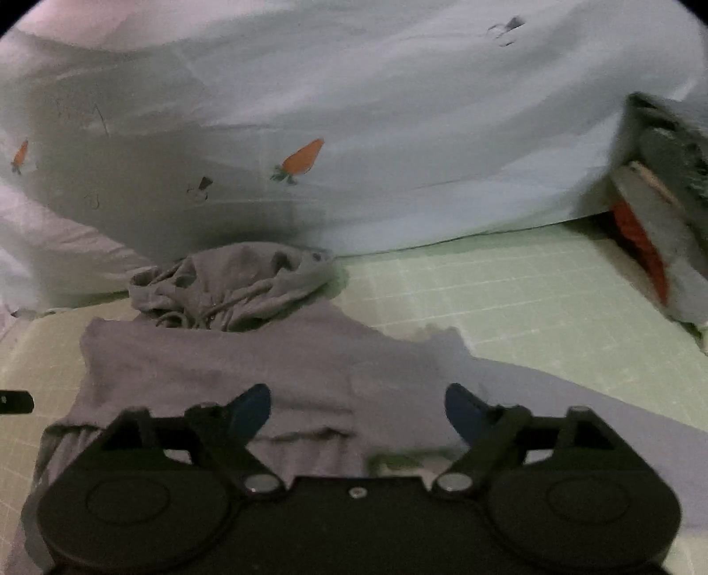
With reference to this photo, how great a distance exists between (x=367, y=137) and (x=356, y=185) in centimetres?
6.1

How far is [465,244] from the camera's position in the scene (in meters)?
0.439

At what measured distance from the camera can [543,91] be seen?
0.892 ft

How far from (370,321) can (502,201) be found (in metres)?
0.241

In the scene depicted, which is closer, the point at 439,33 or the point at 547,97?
the point at 439,33

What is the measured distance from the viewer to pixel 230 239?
0.408m

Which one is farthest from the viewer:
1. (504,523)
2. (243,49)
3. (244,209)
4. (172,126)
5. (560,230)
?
(560,230)

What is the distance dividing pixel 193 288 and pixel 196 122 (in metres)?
0.197

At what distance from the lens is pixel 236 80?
24.8 cm

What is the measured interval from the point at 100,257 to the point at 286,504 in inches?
21.62

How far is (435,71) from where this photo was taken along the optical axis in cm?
25.9

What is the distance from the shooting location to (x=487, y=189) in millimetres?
377

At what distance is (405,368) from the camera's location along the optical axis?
283 mm

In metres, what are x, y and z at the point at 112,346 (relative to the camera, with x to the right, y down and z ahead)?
(-0.306, 0.046, 0.313)

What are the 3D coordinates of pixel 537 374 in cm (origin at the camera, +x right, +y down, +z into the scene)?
(15.2, 5.8, 25.8)

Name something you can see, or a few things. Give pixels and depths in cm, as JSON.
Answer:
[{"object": "pale blue sheet", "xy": [398, 132], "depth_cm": 30.8}]

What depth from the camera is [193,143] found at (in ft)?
0.958

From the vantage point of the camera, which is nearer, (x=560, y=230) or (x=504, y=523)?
(x=504, y=523)
